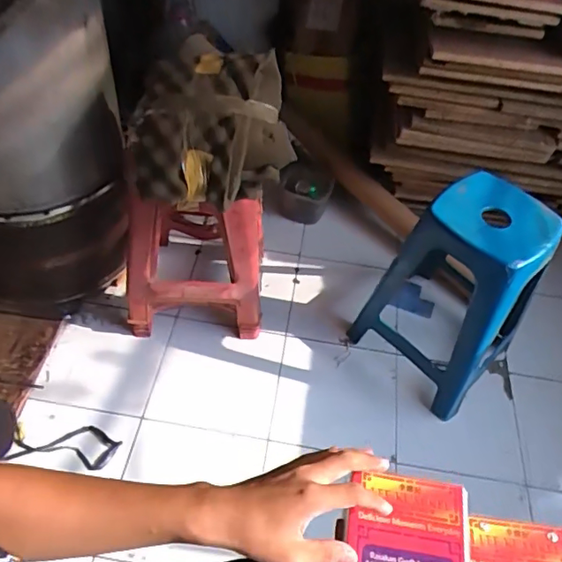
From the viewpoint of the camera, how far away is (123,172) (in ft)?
4.776

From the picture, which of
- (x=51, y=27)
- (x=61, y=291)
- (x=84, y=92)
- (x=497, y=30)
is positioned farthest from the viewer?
(x=61, y=291)

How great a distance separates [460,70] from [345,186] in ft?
1.865

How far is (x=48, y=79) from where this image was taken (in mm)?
1170

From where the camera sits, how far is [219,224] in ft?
5.456

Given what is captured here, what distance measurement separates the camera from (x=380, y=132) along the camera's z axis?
1.740 m

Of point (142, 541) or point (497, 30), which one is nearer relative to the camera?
point (142, 541)

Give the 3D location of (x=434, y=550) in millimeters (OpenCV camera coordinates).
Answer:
(142, 249, 498)

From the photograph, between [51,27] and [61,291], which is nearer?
[51,27]

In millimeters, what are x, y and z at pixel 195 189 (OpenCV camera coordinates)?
(-170, -182, 1071)

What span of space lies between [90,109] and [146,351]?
682mm

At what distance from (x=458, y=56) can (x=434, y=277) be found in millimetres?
703

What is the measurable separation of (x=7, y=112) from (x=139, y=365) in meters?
0.735

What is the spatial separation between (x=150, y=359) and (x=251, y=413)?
337 millimetres

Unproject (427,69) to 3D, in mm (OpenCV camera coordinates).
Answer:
(416, -602, 1528)

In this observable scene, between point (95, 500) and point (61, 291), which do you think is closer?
point (95, 500)

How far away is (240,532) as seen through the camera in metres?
0.449

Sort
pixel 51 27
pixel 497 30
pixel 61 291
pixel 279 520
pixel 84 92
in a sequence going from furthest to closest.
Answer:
1. pixel 61 291
2. pixel 497 30
3. pixel 84 92
4. pixel 51 27
5. pixel 279 520

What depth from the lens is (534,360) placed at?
5.383 ft

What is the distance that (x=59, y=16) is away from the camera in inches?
42.56

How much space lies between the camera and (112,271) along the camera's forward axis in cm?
163.8

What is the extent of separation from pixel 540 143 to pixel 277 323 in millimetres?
945

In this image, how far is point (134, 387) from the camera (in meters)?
1.476
